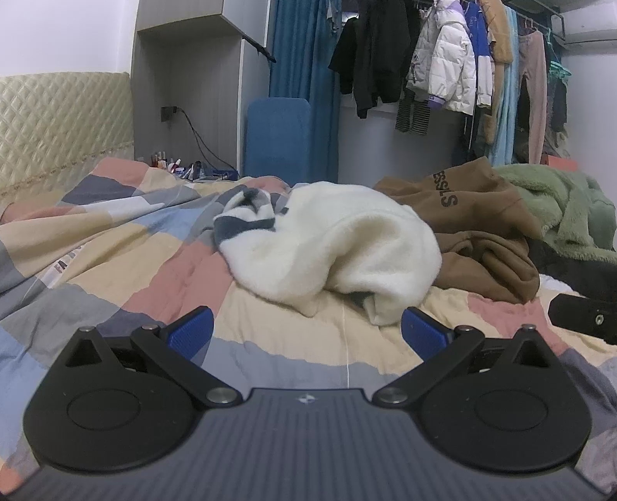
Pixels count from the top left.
**Camera-wise, the blue chair at x=278, y=138 or the patchwork bed cover at x=115, y=270, which is closer? Reply in plain English.**
The patchwork bed cover.

**How far from the camera would you say the crumpled white fleece garment at x=332, y=239 is? (Unit: millimeters) Roughly is fine. Reply in plain English.**
It's about 446 millimetres away.

**Estimate how far from the lens the point at x=399, y=390 is. (Unit: millimeters) Roughly is fine. Reply in plain English.**
Roughly 63 millimetres.

